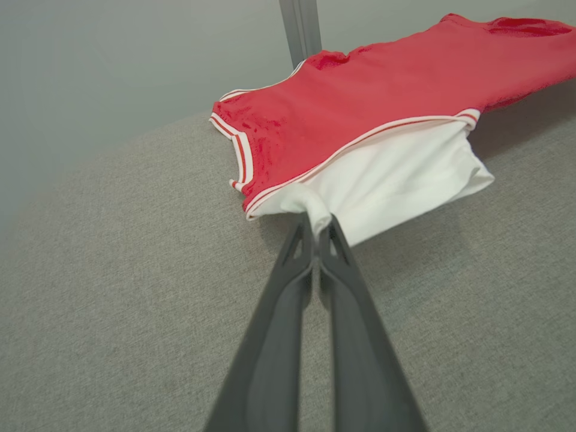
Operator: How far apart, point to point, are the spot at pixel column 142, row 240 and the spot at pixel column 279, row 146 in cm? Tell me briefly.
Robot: roughly 15.4 centimeters
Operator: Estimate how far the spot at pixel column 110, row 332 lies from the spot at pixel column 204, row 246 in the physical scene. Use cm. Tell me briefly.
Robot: 9.1 centimeters or so.
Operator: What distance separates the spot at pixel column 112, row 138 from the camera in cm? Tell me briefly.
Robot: 68.8 centimeters, roughly.
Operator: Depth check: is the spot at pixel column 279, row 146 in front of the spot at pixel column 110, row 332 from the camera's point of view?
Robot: nope
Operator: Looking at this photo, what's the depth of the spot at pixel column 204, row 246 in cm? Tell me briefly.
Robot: 25.2 centimeters from the camera.
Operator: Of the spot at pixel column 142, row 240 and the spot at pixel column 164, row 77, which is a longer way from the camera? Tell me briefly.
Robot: That's the spot at pixel column 164, row 77.
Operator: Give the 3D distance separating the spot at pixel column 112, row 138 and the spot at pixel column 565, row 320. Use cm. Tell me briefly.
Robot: Estimated: 81.4 centimeters.
